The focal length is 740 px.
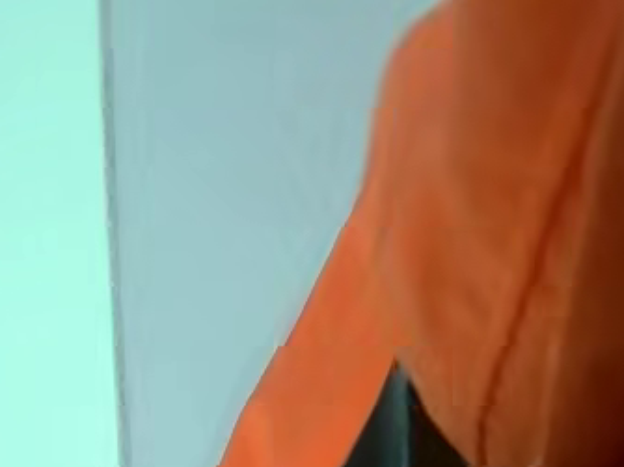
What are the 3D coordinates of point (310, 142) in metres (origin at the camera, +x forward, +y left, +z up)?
(0.212, 0.000, 0.025)

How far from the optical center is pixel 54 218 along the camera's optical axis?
0.879 ft

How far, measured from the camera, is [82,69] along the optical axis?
27.5cm

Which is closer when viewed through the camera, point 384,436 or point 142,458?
point 384,436

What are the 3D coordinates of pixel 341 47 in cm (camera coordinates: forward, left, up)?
(21.2, -0.8, 5.2)

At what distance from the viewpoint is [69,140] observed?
0.271 metres

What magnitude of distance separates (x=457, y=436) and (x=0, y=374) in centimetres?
23.3

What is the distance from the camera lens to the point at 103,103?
26.6 cm

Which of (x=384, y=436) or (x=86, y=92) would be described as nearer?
(x=384, y=436)

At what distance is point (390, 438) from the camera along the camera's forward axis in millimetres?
70

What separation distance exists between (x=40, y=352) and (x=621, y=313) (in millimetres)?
219

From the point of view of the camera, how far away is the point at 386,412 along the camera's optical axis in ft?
0.237

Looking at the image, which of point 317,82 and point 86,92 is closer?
point 317,82

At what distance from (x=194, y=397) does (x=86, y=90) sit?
120 millimetres

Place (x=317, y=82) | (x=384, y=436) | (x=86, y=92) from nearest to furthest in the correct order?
(x=384, y=436) → (x=317, y=82) → (x=86, y=92)

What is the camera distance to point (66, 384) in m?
0.249

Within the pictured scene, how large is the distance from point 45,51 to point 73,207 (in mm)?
65

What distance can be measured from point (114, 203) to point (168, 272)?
0.117ft

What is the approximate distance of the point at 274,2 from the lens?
230mm

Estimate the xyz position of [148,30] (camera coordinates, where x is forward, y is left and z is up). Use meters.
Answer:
(0.260, 0.054, 0.067)

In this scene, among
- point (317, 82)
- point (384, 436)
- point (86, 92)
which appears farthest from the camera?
point (86, 92)

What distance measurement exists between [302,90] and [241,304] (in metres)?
0.064

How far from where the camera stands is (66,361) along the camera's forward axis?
0.251 meters
